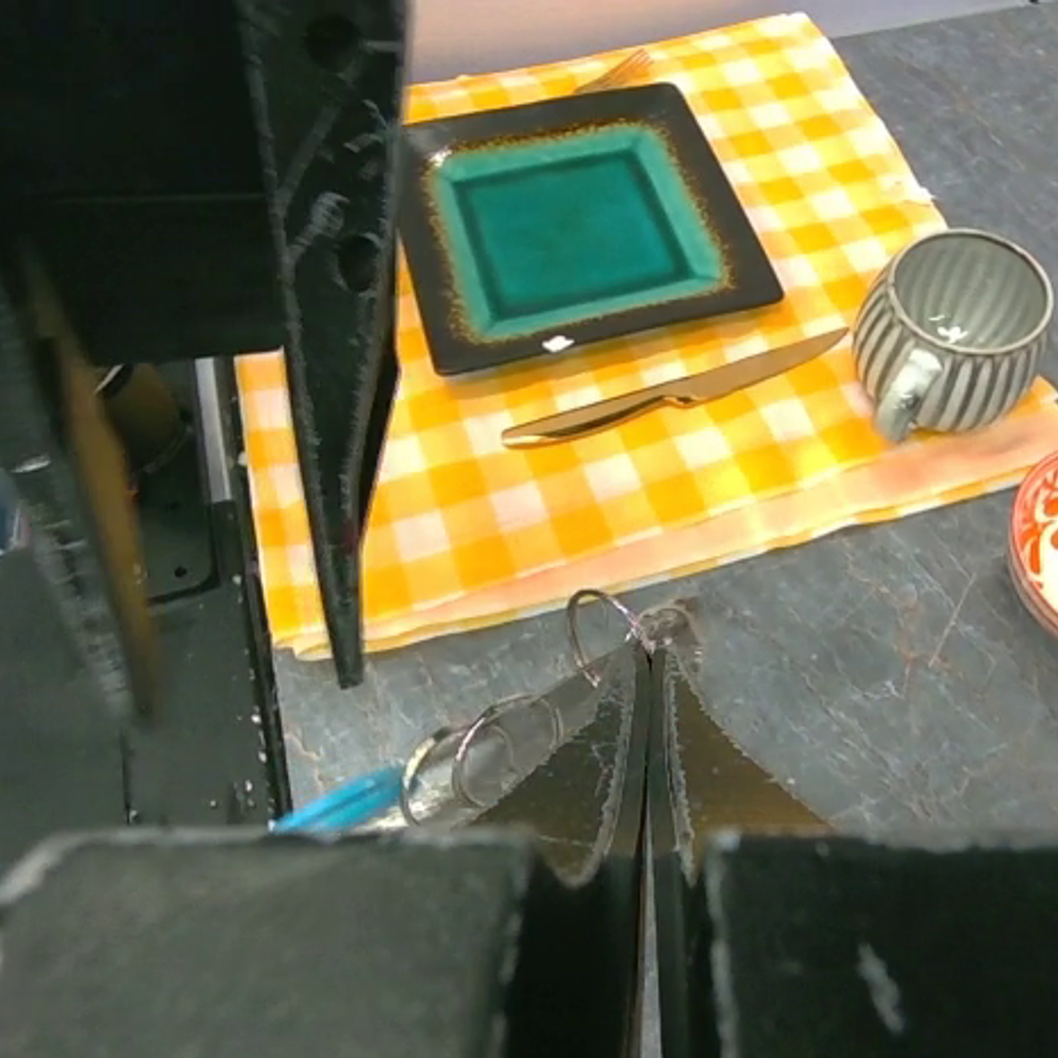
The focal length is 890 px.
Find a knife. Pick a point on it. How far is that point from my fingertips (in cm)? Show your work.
Where the fingertips would meet: at (652, 671), depth ≈ 14.9 cm
Knife: at (716, 384), depth ≈ 50.7 cm
Ahead = object depth − fingertip depth = 50.7 − 14.9 = 35.8 cm
Right of the fingertips ≈ 3.2 cm
Down from the fingertips ≈ -11.3 cm
Straight-line distance = √(ahead² + right² + down²) = √(35.8² + 3.2² + (-11.3)²) = 37.7 cm
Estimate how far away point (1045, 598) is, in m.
0.391
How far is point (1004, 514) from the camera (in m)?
0.480
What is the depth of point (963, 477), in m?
0.484
